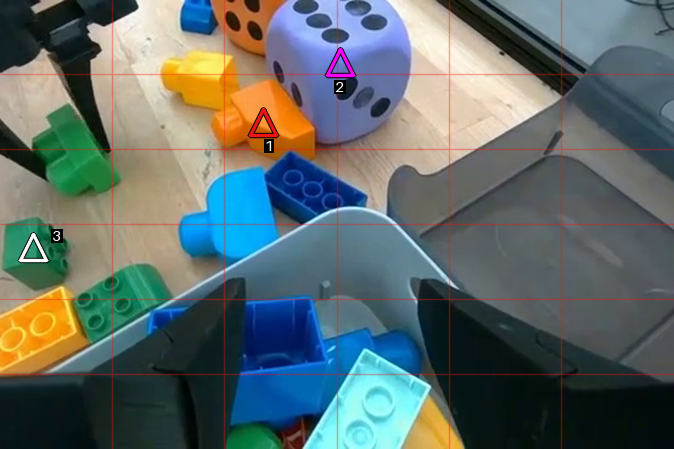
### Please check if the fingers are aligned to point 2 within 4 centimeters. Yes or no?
no

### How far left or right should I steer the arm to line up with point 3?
16.3 centimeters to the left

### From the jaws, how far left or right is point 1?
3.3 centimeters to the left

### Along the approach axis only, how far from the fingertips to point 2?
around 16.8 centimeters

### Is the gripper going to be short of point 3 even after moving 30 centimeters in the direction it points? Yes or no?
no

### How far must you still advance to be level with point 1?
around 18.9 centimeters

